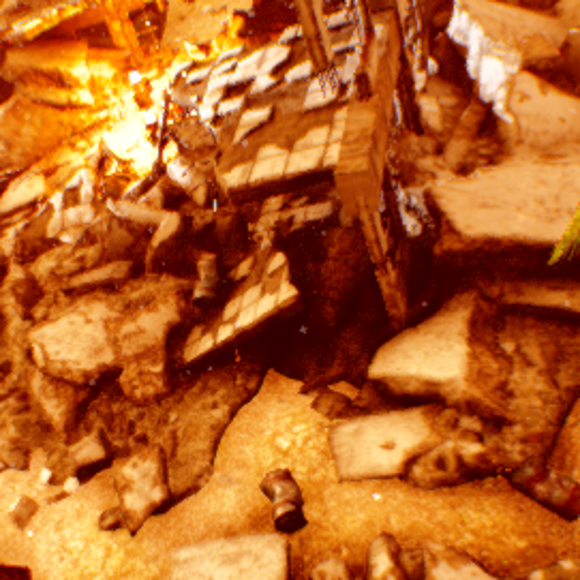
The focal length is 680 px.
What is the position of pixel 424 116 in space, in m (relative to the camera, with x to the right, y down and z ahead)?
(2.76, -3.59, 15.71)

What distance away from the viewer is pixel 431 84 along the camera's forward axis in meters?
17.3

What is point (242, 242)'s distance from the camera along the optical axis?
14.9 meters

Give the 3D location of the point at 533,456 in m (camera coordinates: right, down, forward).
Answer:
(3.39, 2.41, 9.91)

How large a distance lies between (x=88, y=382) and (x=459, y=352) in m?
6.85

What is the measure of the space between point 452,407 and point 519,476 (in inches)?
53.3

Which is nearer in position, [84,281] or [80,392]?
[80,392]

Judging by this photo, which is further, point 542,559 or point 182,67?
point 182,67

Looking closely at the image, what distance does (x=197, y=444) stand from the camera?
11.7 metres

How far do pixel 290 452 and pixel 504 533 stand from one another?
11.4 feet

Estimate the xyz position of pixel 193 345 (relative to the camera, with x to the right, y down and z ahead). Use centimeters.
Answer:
(-192, 112, 1311)

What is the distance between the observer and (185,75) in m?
14.3

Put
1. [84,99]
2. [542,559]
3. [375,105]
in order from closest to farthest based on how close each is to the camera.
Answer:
[542,559]
[375,105]
[84,99]

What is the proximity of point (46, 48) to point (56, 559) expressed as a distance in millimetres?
18655

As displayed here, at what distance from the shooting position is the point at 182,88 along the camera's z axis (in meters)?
13.8

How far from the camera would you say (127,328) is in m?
13.4

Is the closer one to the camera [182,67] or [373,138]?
[373,138]

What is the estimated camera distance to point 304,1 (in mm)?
8072

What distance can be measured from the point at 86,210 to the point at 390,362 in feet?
34.3

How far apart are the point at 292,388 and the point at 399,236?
3264 millimetres

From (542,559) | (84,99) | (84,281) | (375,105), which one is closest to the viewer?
(542,559)

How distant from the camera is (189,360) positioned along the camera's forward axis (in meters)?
12.8

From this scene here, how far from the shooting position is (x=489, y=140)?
1466 centimetres
